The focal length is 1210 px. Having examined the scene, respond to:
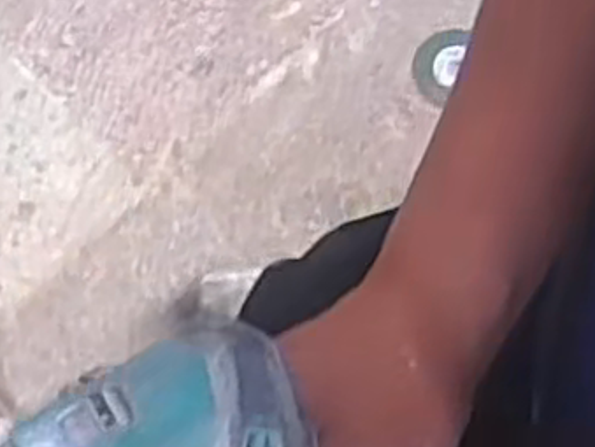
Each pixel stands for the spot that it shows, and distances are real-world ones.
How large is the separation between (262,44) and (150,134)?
183mm

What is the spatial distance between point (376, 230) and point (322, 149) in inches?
24.73

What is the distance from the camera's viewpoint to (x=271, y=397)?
320mm

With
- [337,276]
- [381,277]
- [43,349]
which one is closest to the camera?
[381,277]

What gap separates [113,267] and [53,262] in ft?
0.241

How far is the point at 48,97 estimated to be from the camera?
149.6 centimetres

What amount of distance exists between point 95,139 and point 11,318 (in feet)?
0.794

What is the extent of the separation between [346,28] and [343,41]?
0.054 feet

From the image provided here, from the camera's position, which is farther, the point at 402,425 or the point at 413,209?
the point at 413,209

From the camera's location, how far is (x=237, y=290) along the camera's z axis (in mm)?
1394

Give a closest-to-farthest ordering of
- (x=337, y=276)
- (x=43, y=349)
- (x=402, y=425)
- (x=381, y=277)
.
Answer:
(x=402, y=425)
(x=381, y=277)
(x=337, y=276)
(x=43, y=349)

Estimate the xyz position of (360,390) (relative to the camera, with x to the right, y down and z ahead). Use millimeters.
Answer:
(19, 51, 370)

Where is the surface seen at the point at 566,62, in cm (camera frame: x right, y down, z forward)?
(10.0, -6.0, 45.2)

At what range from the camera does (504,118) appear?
0.455 meters

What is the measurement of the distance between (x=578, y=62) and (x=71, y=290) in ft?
3.526

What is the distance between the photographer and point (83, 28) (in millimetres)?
1530

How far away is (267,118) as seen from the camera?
1521mm

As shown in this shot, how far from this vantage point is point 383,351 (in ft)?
1.263

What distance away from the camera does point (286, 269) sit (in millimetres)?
920

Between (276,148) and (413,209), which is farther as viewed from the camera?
(276,148)

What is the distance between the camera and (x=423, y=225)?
1.435ft

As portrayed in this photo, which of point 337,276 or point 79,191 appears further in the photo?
point 79,191

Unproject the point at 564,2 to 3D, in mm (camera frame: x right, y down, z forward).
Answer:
(100, -83, 454)
